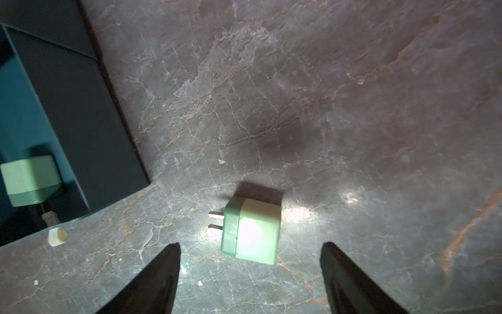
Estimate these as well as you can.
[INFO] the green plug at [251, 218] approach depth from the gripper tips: 4 cm
